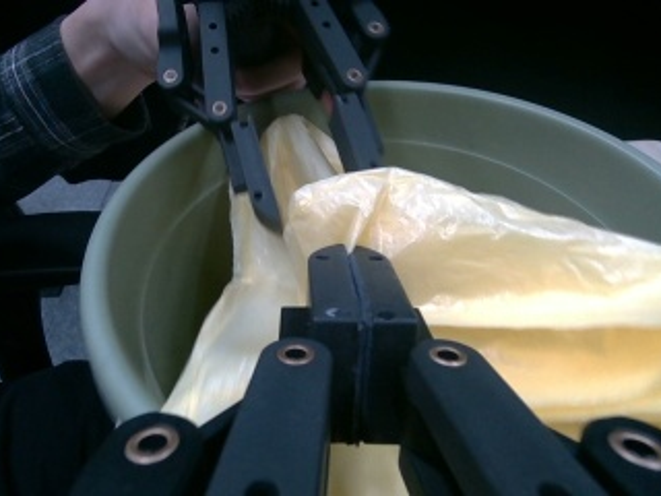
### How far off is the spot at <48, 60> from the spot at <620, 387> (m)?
Around 0.288 m, point to point.

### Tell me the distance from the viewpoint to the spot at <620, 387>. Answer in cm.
Roughly 10.1 cm.

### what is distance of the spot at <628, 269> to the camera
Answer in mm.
Close to 114 mm.

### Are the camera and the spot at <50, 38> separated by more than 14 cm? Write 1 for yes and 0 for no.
1

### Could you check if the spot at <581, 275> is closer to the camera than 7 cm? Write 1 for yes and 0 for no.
0

